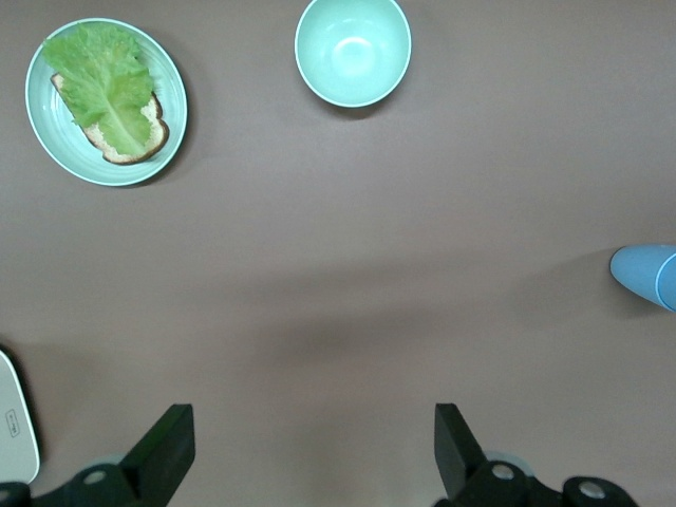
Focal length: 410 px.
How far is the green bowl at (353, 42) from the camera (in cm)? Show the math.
Real size ≈ 13.5 cm
Edge pixels: (296, 53), (410, 53)
Size in the image = 410 − 296 = 114 px
Distance = focal length × real size / size in the image = 410 × 13.5 / 114 = 48.6 cm
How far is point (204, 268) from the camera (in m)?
0.572
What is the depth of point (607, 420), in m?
0.615
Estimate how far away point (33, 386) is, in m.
0.603
